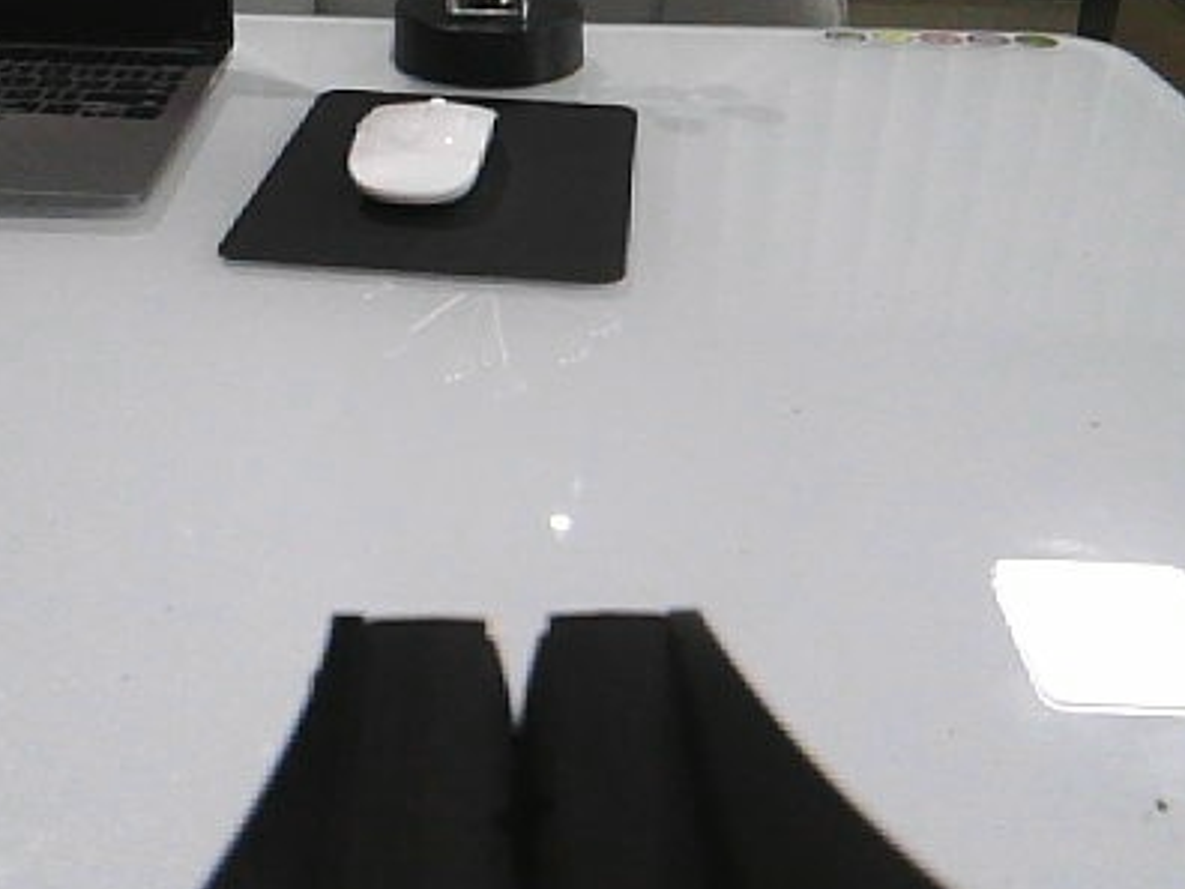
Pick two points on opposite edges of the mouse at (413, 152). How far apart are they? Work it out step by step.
Real span ≈ 6.0 cm
Endpoints: (350, 146), (487, 159)
Span in pixels = √((487 - 350)² + (159 - 146)²) = 138 px
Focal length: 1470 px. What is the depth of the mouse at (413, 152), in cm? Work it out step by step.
Distance from the camera = focal length · real span / span in pixels = 1470 · 6.0 / 138 = 63.9 cm
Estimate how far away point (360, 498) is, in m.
0.444
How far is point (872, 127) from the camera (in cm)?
74.2
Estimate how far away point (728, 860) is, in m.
0.084
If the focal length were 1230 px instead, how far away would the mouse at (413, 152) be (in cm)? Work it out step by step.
Distance from the camera = focal length · real span / span in pixels = 1230 · 6.0 / 138 = 53.5 cm
